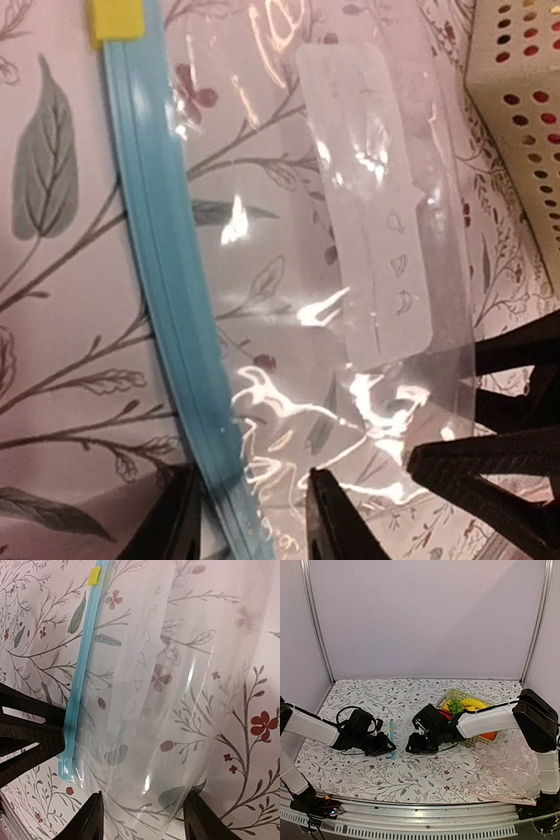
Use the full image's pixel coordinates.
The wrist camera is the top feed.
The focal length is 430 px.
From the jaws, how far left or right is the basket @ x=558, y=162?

right: 6.5 inches

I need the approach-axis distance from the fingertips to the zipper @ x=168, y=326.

around 0.5 inches

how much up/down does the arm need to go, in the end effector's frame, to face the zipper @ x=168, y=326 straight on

up: 1.5 inches

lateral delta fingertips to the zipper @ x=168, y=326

left: 0.7 inches

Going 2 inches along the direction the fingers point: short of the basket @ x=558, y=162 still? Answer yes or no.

yes

